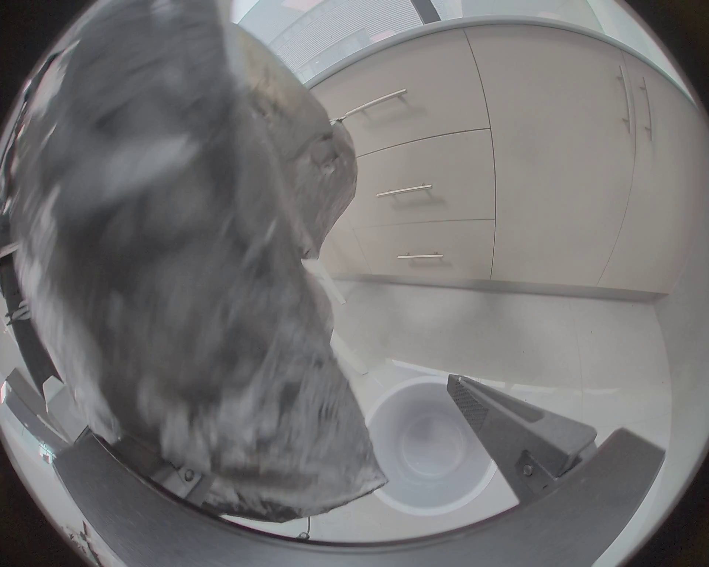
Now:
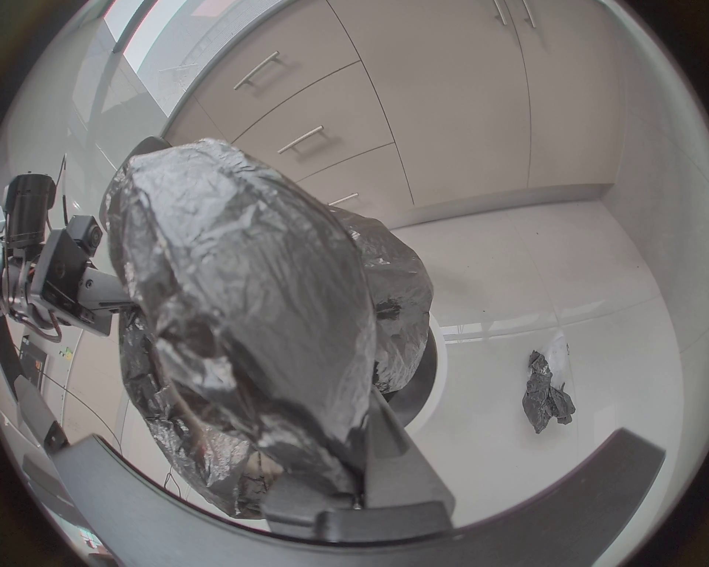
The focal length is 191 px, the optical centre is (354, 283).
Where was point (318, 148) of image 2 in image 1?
[418, 203]
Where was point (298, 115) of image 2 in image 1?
[408, 165]
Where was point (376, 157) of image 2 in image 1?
[472, 227]
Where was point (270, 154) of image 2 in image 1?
[367, 193]
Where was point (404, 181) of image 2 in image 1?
[490, 255]
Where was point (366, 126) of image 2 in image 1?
[473, 197]
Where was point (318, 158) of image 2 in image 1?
[415, 211]
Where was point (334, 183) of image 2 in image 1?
[422, 238]
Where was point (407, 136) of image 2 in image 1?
[508, 217]
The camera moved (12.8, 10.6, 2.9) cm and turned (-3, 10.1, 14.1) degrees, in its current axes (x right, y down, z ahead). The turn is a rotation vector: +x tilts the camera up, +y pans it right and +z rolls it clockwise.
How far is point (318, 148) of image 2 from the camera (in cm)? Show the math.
Same point in image 1: (418, 203)
Lens distortion: too large to triangulate
Estimated depth: about 46.3 cm
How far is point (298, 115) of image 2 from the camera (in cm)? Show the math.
Same point in image 1: (408, 165)
Lens distortion: too large to triangulate
Estimated depth: about 38.5 cm
